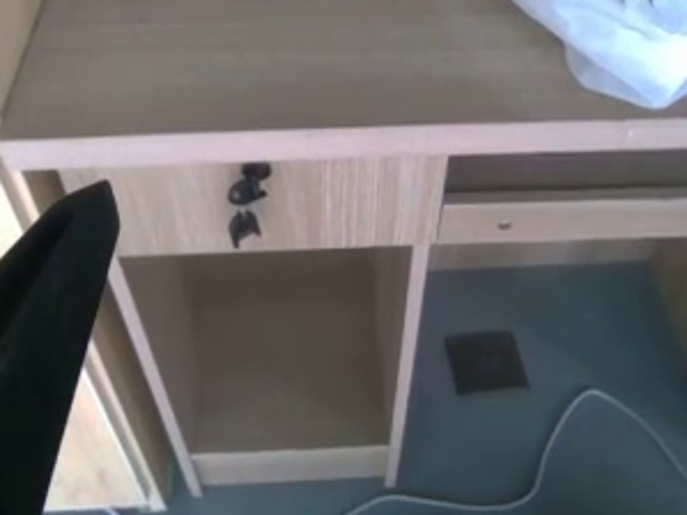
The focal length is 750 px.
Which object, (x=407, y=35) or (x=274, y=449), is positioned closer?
(x=407, y=35)

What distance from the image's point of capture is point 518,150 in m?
0.548

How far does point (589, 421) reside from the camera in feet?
3.727

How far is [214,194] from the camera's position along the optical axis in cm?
57.5

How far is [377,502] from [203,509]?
0.781 ft

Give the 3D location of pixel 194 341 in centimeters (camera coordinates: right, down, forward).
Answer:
(-20.0, 11.2, 100.6)

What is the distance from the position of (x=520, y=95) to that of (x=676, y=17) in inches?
4.50

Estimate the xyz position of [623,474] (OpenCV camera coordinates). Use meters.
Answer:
(0.396, 0.309, 1.091)

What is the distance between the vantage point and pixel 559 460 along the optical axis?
3.601 ft

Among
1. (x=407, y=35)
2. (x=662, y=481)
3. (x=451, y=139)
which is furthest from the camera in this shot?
(x=662, y=481)

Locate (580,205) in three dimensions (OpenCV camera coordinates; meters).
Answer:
(0.193, -0.042, 0.626)

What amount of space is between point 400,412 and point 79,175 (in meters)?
0.497

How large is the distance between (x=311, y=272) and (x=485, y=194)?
543 millimetres

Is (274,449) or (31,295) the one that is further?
(274,449)

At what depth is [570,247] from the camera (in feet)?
4.198

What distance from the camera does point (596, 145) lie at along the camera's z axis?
1.809 ft

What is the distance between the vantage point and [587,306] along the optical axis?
125.5cm

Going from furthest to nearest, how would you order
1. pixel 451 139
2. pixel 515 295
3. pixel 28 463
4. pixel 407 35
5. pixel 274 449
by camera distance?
pixel 515 295, pixel 274 449, pixel 407 35, pixel 451 139, pixel 28 463

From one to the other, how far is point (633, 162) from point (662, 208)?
0.149ft

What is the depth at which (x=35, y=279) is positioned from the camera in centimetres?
10.2

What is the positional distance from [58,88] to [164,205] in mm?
115

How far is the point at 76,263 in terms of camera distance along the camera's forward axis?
0.113 metres

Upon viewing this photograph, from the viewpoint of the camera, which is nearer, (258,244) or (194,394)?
(258,244)
